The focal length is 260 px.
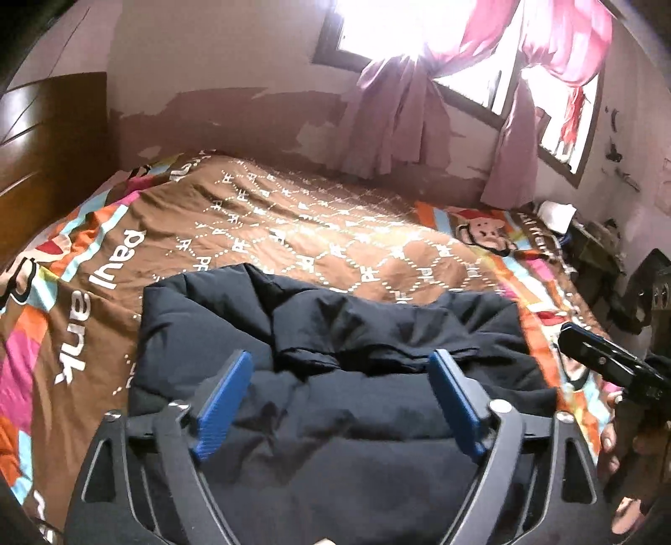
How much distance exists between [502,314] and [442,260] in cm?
16.1

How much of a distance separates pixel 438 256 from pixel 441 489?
15.88 inches

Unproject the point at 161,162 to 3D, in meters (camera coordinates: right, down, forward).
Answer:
(-0.570, -0.391, 0.623)

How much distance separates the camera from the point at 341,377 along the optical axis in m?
0.21

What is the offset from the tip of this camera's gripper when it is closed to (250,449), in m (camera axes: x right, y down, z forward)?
(-0.060, 0.081, 0.014)

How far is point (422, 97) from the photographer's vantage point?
73.7 cm

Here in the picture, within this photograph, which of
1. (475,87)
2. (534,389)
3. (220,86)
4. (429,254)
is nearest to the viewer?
(534,389)

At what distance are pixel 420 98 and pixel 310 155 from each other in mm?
475

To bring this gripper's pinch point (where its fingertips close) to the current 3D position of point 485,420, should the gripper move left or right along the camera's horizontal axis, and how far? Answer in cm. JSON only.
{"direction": "right", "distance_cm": 5.2}

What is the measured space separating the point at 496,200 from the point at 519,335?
3.279 ft

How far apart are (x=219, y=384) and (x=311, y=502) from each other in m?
0.11

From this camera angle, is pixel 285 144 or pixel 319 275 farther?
pixel 285 144

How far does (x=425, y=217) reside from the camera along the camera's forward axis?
2.673ft

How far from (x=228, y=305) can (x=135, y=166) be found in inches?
41.43

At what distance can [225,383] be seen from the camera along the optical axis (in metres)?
0.09

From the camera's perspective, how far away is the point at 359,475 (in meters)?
0.14

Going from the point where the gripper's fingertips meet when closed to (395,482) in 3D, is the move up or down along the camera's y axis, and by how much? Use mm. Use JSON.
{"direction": "down", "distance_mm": 100}

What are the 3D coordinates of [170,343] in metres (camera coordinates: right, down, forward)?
(-0.139, 0.051, 0.177)

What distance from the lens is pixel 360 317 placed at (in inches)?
10.43

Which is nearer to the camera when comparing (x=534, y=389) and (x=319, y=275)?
(x=534, y=389)

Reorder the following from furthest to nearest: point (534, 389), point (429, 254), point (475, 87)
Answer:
1. point (475, 87)
2. point (429, 254)
3. point (534, 389)

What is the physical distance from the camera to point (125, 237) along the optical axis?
1.283 ft

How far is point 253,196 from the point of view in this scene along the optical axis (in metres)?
0.57

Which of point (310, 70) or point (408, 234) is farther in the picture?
point (310, 70)

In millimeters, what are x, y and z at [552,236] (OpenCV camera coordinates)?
(1032, -223, 901)

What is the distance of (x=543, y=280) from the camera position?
72.7 centimetres

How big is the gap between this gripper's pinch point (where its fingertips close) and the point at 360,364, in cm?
12.5
